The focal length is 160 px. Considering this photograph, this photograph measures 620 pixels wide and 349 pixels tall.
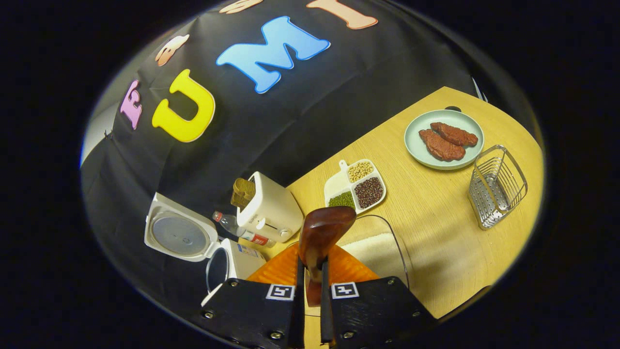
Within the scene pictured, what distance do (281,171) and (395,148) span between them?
0.45 metres

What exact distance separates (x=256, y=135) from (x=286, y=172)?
21.3cm

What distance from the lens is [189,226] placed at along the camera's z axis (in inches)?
11.85

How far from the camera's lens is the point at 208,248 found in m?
0.35

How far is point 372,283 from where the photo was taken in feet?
0.21

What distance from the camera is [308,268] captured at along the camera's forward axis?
9.8 cm

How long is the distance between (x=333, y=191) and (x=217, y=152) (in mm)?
489

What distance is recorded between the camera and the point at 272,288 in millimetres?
62

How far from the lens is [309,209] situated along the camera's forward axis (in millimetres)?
461

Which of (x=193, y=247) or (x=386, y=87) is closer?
(x=193, y=247)

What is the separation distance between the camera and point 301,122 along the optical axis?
0.53 metres

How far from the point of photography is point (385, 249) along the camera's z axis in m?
0.22

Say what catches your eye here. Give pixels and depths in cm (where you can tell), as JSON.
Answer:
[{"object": "wooden spoon", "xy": [324, 225], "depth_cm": 7.6}, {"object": "white toaster", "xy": [271, 208], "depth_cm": 35.6}, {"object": "cooker", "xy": [220, 264], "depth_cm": 28.1}, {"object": "wire chopstick holder", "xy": [496, 186]}, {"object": "small bottle", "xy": [237, 230], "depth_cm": 38.0}, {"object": "pale plate", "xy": [414, 145], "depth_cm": 30.6}]

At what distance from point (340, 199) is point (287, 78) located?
47.7 centimetres

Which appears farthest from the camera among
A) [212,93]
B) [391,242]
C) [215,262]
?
[212,93]

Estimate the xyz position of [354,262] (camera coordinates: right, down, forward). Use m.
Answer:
(0.032, 0.071, 0.096)

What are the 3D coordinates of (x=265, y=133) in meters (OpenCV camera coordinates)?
(-0.168, -0.190, 0.541)

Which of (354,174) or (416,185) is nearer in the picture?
(416,185)
